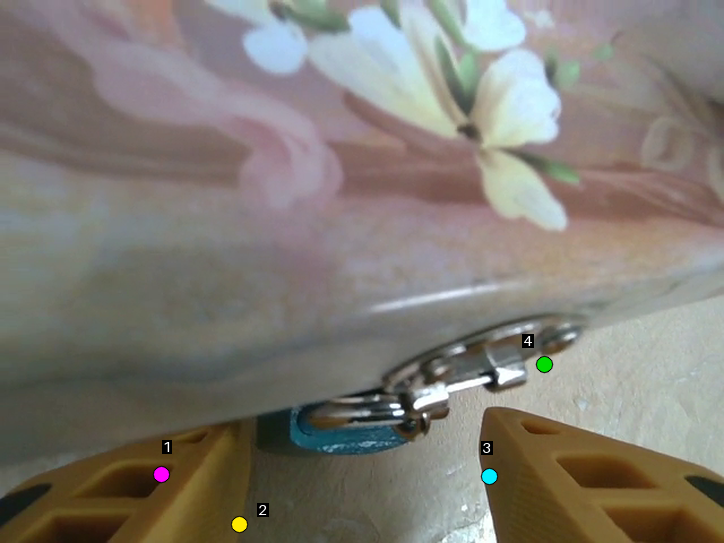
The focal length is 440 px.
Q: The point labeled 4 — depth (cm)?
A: The depth is 13.8 centimeters.
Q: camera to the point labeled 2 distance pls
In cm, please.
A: Somewhere near 8.8 centimeters.
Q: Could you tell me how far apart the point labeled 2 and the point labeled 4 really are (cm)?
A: Approximately 9.9 centimeters.
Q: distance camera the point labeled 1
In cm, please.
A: Depth: 7.1 centimeters.
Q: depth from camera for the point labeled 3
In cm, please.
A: 8.9 centimeters or so.
